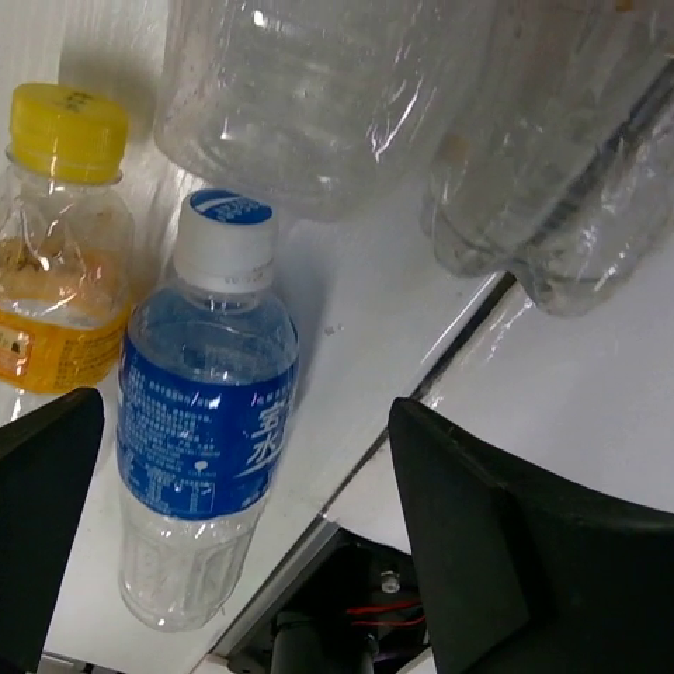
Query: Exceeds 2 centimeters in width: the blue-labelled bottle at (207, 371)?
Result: yes
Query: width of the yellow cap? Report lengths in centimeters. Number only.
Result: 3.1
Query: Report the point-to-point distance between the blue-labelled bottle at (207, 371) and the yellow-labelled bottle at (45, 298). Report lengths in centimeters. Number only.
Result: 5.5
